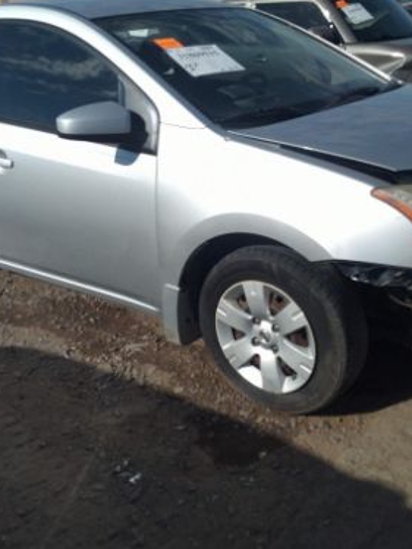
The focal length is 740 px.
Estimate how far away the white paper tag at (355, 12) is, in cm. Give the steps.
Opposite edges: (341, 8), (373, 19)
Real size ≈ 37.3 cm
Size in pixels = √((373 - 341)² + (19 - 8)²) = 34 px
Distance = focal length · real size / size in pixels = 740 · 37.3 / 34 = 811.8 cm
